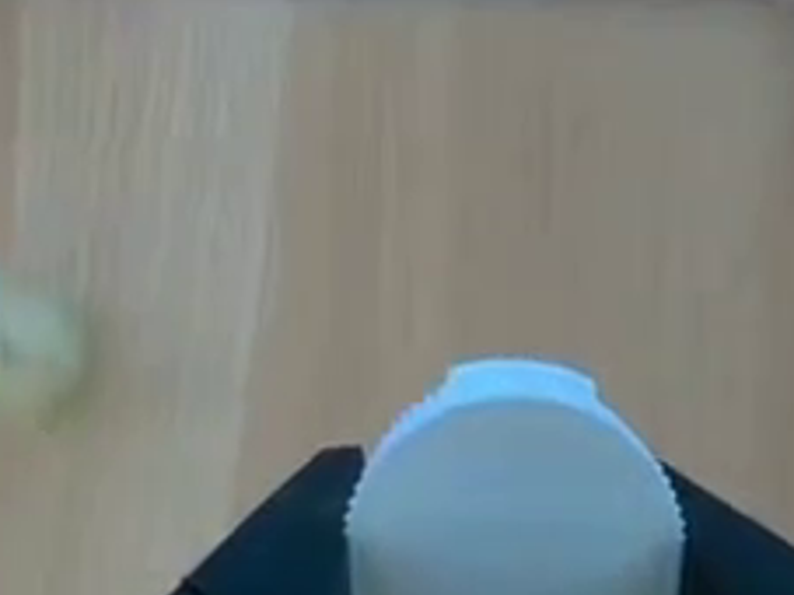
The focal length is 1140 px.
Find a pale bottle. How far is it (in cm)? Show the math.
Pixel: (508, 547)
Edge pixels: (348, 549), (683, 549)
Size in pixels = 683 - 348 = 335 px
Actual size ≈ 2.5 cm
Depth = focal length × actual size / size in pixels = 1140 × 2.5 / 335 = 8.5 cm
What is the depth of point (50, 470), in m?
0.214
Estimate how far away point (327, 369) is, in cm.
21.7
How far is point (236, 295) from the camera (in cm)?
22.1
